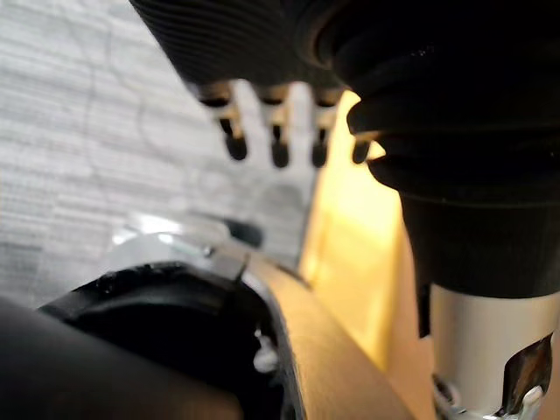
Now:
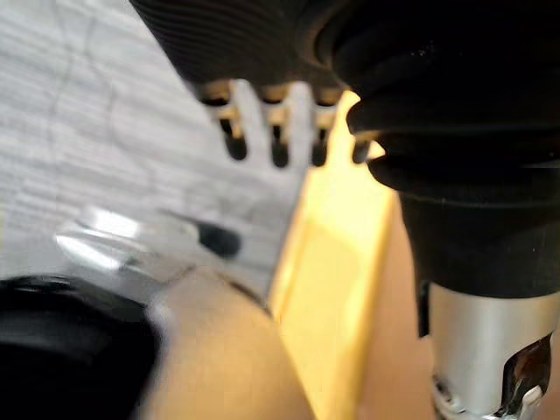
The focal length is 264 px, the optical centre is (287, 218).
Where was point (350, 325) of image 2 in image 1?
[374, 308]
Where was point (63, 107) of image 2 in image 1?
[85, 121]
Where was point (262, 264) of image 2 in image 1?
[287, 256]
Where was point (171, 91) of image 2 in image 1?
[183, 95]
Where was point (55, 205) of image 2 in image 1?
[89, 215]
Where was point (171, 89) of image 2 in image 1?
[184, 93]
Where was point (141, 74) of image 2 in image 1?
[153, 82]
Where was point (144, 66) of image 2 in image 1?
[156, 73]
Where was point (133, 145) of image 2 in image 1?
[153, 152]
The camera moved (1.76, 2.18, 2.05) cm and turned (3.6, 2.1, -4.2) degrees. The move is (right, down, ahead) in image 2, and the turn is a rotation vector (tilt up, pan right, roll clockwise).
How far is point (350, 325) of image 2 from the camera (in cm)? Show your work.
In image 1: (374, 308)
Lens distortion: small
Corrected for the turn = (374, 308) rotated by (-3.6, -2.1, 4.2) degrees = (358, 332)
Parallax in x = 358 - 350 = 8 px, too small to triangulate
Estimated depth: about 44.8 cm
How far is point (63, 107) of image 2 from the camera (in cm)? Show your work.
In image 1: (85, 121)
Lens distortion: small
Corrected for the turn = (85, 121) rotated by (-3.6, -2.1, 4.2) degrees = (81, 122)
Parallax in x = 81 - 63 = 18 px
Pixels from centre = 81 - 287 = -206 px
Depth = (focal length * move right - pixels from centre * move ahead) / parallax = (264 * 1.76 - (-206) * 2.05) / 18 = (464.64 - (-422.3)) / 18 = 886.94 / 18 = 49.3 cm
